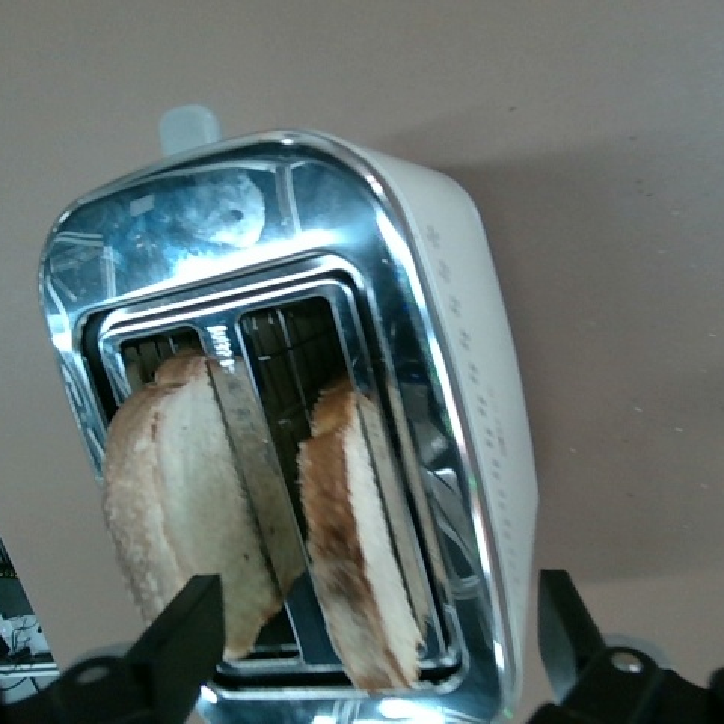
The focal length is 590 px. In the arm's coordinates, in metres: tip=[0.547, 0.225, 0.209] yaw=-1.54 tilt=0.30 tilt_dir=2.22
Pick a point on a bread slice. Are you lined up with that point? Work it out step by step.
Bread slice: pixel (362, 596)
Where the gripper would land: (418, 516)
Error right in the image ≈ -0.010 m
Error up in the image ≈ -0.010 m
Image right, in the arm's axes = (cos(yaw), sin(yaw)) = (cos(-1.54), sin(-1.54)) = (0.031, -1.000)
Image up, in the arm's axes = (-sin(yaw), cos(yaw)) = (1.000, 0.031)
Move = error right × image right + error up × image up = -0.010 × (0.031, -1.000) + (-0.010) × (1.000, 0.031) = (-0.010, 0.010) m
New position = tip + move = (0.547, 0.225) + (-0.010, 0.010) = (0.537, 0.235) m
Distance to move = √((-0.010)² + 0.010²) = 0.014 m
Lined up (within 0.02 m)? 0.014 < 0.02, so yes
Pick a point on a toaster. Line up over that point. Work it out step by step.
Toaster: pixel (305, 257)
Where the gripper would land: (418, 516)
Error right in the image ≈ -0.035 m
Error up in the image ≈ 0.089 m
Image right, in the arm's axes = (cos(yaw), sin(yaw)) = (cos(-1.54), sin(-1.54)) = (0.031, -1.000)
Image up, in the arm's axes = (-sin(yaw), cos(yaw)) = (1.000, 0.031)
Move = error right × image right + error up × image up = -0.035 × (0.031, -1.000) + 0.089 × (1.000, 0.031) = (0.088, 0.038) m
New position = tip + move = (0.547, 0.225) + (0.088, 0.038) = (0.635, 0.263) m
Distance to move = √(0.088² + 0.038²) = 0.096 m
Lined up before moving (within 0.02 m)? 0.096 ≥ 0.02, so no
